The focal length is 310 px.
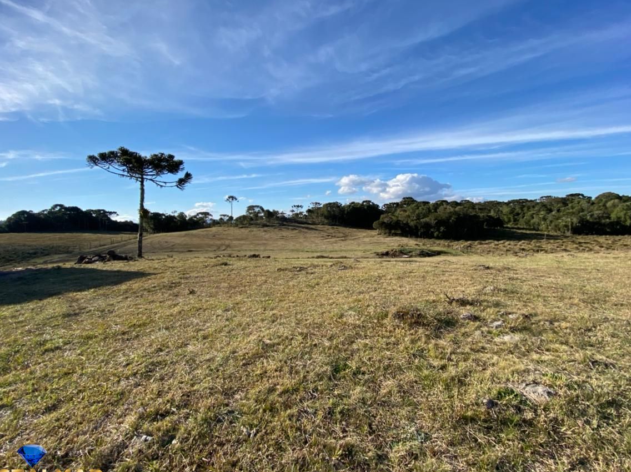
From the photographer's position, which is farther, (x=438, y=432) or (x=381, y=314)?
(x=381, y=314)

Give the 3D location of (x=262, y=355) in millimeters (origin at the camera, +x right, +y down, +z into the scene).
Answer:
(-751, 1685, 4342)

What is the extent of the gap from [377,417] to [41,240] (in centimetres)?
5817

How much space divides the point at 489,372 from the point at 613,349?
7.19 ft

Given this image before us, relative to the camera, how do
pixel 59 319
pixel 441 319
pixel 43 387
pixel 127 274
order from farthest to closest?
pixel 127 274
pixel 59 319
pixel 441 319
pixel 43 387

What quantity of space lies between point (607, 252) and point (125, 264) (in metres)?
36.8

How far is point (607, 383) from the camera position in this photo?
3352mm

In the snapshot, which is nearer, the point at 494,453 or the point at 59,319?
the point at 494,453

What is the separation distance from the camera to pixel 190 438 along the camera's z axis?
268 cm

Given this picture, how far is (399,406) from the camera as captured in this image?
3.11 metres

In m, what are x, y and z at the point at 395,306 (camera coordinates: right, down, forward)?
(1.68, 1.48, 6.49)

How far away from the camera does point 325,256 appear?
24.3m

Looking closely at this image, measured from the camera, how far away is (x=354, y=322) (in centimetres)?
557

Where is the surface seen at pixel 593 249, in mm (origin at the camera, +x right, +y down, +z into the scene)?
(28906, 1393, 32394)

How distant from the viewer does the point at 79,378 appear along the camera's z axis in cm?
380

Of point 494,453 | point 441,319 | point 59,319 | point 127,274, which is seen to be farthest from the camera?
point 127,274

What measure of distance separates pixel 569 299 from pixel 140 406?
868cm

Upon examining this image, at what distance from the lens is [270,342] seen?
474 cm

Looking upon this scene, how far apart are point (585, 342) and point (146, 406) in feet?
19.1

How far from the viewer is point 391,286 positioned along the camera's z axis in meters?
8.97

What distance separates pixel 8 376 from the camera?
391 centimetres

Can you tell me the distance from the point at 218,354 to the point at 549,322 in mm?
5578

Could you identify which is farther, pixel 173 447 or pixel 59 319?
pixel 59 319
